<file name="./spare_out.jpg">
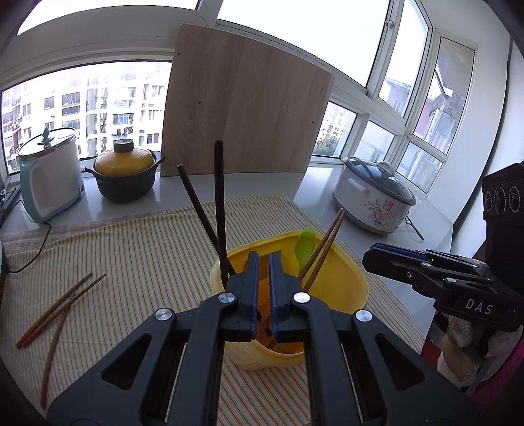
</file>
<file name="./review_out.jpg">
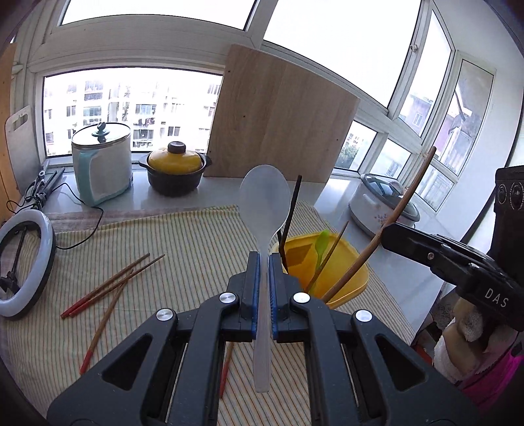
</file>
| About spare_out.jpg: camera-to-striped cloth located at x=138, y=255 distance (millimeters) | 283 |
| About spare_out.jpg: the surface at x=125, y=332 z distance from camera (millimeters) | 179 |
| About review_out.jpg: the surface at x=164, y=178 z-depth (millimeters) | 439 |
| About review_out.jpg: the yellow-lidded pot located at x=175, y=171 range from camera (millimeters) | 447 |
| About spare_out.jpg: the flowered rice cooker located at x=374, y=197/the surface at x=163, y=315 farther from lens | flowered rice cooker located at x=374, y=197 |
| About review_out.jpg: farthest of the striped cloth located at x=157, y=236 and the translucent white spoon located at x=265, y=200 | striped cloth |
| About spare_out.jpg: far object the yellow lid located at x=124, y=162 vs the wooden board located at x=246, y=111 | wooden board |
